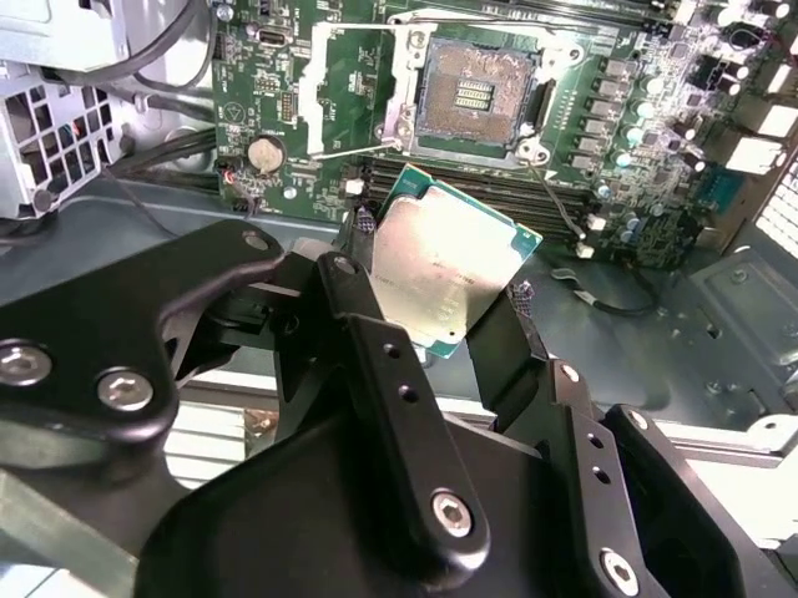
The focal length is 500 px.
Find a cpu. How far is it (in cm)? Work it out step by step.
Location: (451, 264)
Opposite edges: (374, 232), (494, 299)
Apparent size = sqrt((494 - 374)**2 + (299 - 232)**2) = 137 px
Physical size ~ 4.2 cm
Distance from the camera = focal length * physical size / apparent size = 500 * 4.2 / 137 = 15.3 cm
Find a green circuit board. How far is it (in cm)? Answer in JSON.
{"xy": [281, 118], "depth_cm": 28.1}
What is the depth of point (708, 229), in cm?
28.7
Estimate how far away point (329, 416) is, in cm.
8.0
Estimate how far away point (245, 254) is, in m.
0.102
